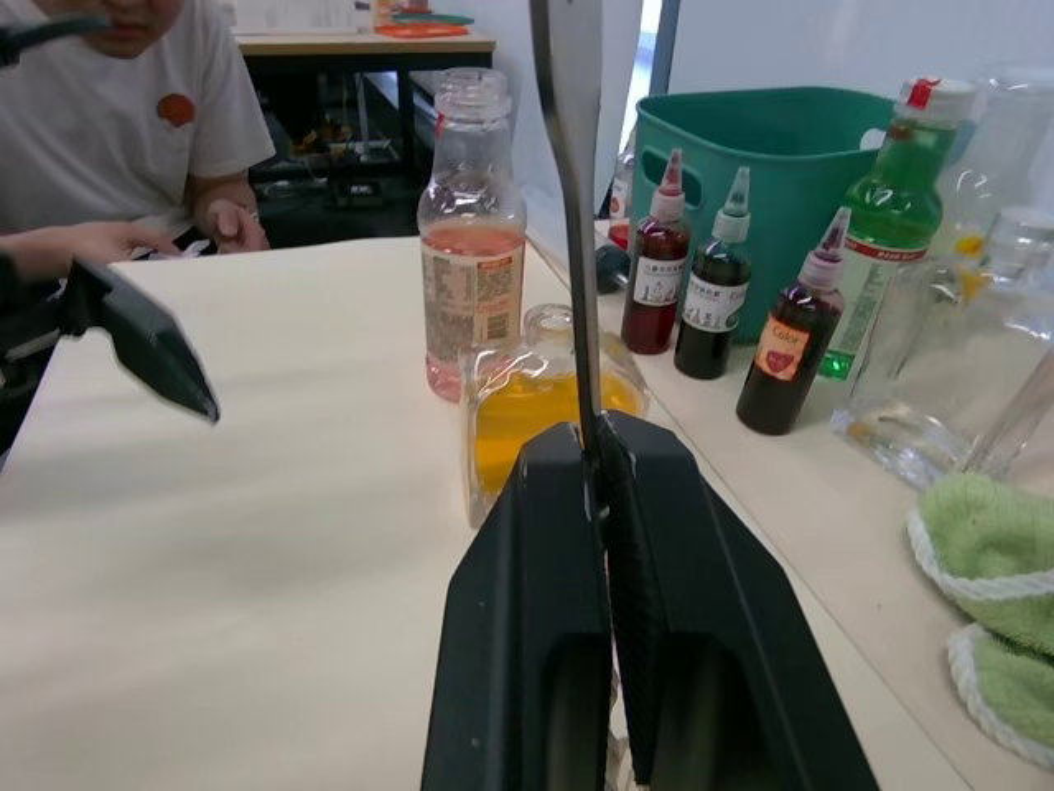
Does the green cloth at (982,534) appear somewhere other than right of the photo's centre?
no

When the juice bottle at (895,201) is dragged toward the photo's centre, which side of it trails, right or left?
right

If the image were mistakenly rotated a full 360 degrees, which side of centre would the juice bottle at (895,201) land on, left or right?
right

Would the cap at (934,99) sit on the right once the photo is rotated through 180 degrees?
no

